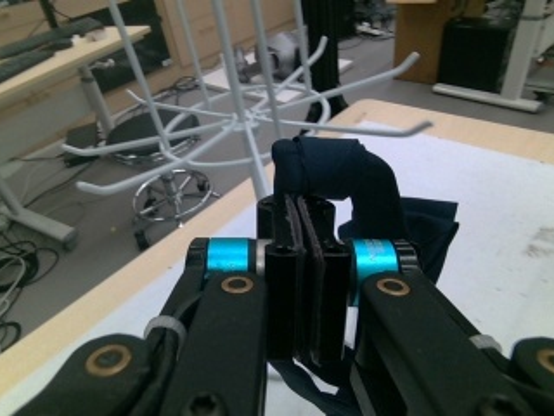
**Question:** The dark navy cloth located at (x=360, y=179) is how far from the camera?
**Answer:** 4.2 inches.

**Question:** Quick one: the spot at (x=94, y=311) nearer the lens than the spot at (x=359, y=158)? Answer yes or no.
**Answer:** No.

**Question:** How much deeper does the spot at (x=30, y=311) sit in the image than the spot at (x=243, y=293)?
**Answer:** 47.5 inches.

